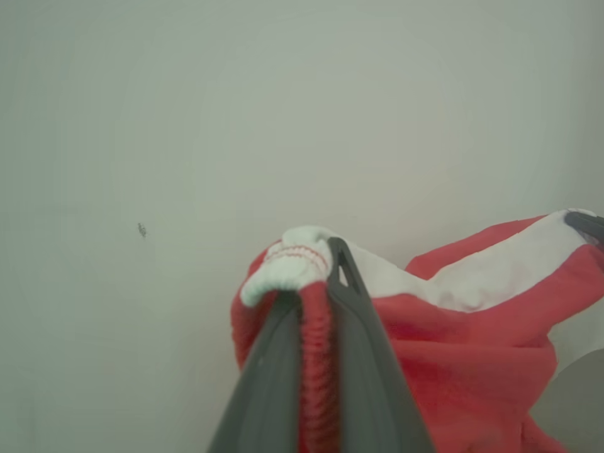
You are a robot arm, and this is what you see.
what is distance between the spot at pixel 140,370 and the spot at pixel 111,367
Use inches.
about 0.8 in
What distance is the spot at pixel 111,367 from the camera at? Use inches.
about 8.3 in
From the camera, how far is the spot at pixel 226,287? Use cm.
about 23.7 cm
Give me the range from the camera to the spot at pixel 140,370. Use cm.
about 22.0 cm
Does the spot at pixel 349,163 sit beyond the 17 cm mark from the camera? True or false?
true
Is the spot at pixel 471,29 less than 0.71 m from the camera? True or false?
true
